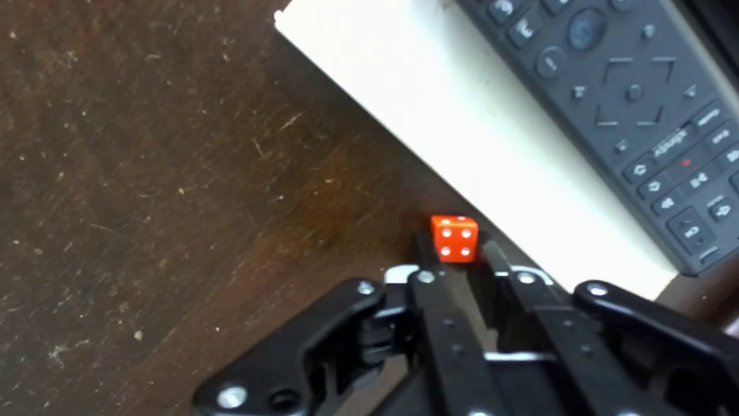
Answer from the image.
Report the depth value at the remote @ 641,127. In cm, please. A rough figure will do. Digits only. 14
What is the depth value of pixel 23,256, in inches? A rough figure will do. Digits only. 6
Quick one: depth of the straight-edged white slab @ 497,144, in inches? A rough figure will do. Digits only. 6
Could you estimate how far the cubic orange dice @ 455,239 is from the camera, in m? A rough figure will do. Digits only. 0.16
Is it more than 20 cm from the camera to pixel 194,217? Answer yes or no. No.
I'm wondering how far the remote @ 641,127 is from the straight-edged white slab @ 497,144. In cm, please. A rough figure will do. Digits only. 5
